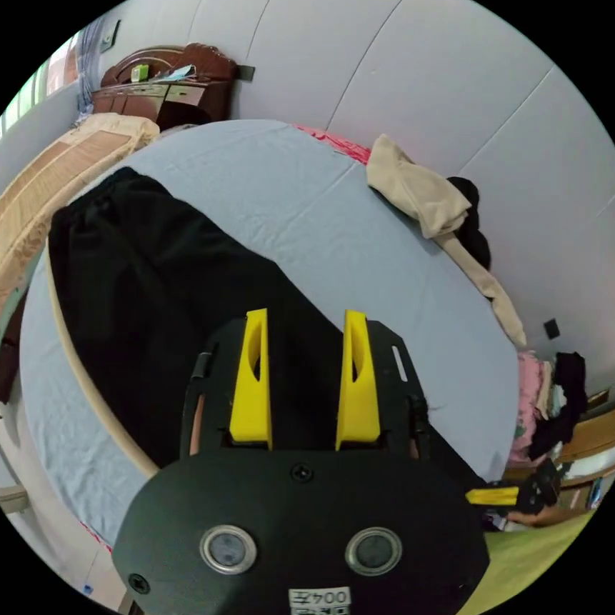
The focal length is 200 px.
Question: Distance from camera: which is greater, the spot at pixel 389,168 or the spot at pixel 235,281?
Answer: The spot at pixel 389,168

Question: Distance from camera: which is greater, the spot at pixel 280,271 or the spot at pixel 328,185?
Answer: The spot at pixel 328,185

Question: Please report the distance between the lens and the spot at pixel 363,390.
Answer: 7.5 centimeters

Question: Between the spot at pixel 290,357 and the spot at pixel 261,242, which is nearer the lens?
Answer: The spot at pixel 290,357

